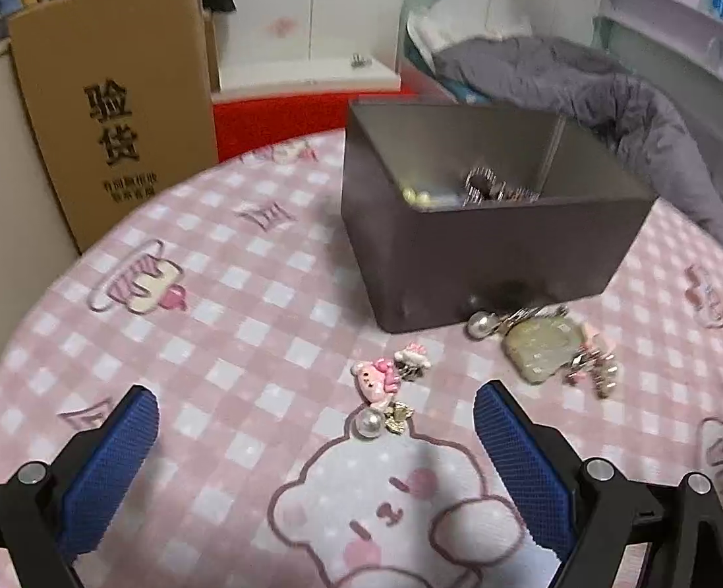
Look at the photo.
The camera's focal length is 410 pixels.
Q: Compared to the spot at pixel <441, 212>, how much farther from the lens is the spot at pixel <174, 375>? Answer in a sentence.
A: The spot at pixel <174, 375> is farther by 2.1 cm.
Q: The spot at pixel <31, 123>: how much farther than the spot at pixel <468, 491>? Answer in a sentence.
A: It's 54.4 cm deeper.
Q: For this image, determine the depth of the spot at pixel <54, 76>. Answer in a sentence.
A: I'd estimate 60.7 cm.
